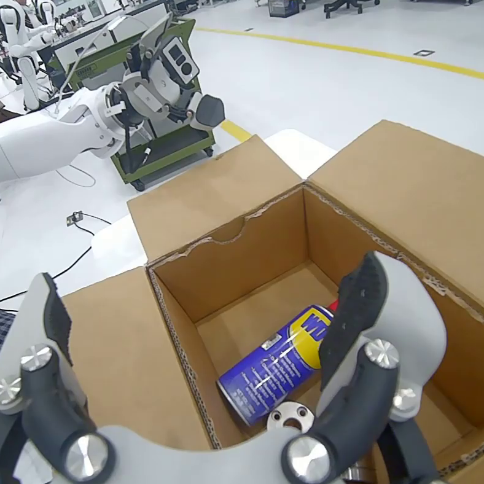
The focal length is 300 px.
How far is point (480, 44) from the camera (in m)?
2.00
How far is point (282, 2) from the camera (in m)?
3.45
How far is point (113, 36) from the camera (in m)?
1.57
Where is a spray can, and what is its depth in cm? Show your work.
Pixel: (279, 365)
Edge pixels: (267, 340), (302, 383)
Apparent span = √((302 − 267)² + (383 − 340)²) = 55 px
True span ≈ 6.3 cm
Depth = focal length × true span ÷ apparent span = 300 × 6.3 ÷ 55 = 34.4 cm
